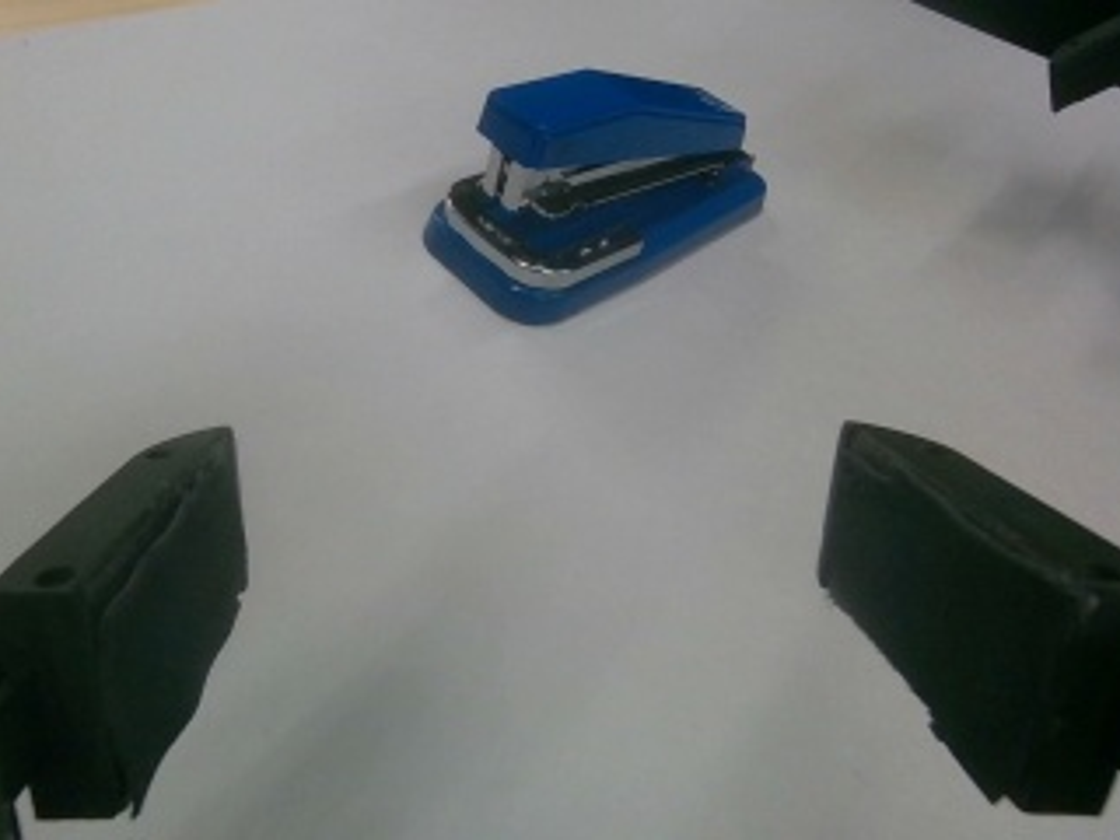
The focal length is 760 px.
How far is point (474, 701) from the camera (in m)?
0.15
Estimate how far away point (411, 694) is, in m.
0.15
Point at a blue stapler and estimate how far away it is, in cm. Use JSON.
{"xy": [621, 180], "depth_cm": 24.1}
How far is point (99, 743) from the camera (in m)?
0.07
